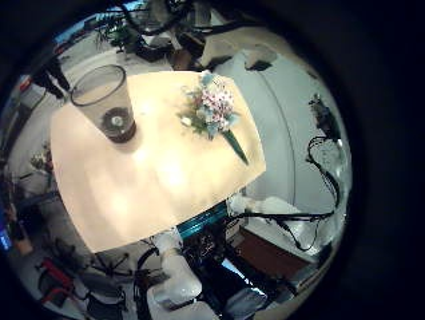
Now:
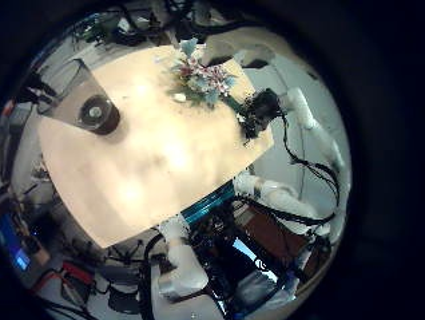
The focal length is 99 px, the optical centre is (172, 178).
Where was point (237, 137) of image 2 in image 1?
[231, 165]
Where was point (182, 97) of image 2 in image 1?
[188, 121]
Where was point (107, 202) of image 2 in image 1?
[107, 207]
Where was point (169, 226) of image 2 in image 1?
[163, 239]
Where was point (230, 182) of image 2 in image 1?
[224, 202]
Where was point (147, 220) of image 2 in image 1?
[143, 230]
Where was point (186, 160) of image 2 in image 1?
[186, 178]
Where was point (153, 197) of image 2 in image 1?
[152, 208]
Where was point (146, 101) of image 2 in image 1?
[159, 121]
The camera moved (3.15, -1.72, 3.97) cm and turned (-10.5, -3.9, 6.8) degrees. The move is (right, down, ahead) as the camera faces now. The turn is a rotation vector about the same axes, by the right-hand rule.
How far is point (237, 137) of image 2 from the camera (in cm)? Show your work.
Match in image 1: (231, 165)
Lens distortion: too large to triangulate
Depth: about 39.8 cm
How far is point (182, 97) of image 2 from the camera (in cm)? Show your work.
Match in image 1: (188, 121)
Lens distortion: too large to triangulate
Depth: about 30.2 cm
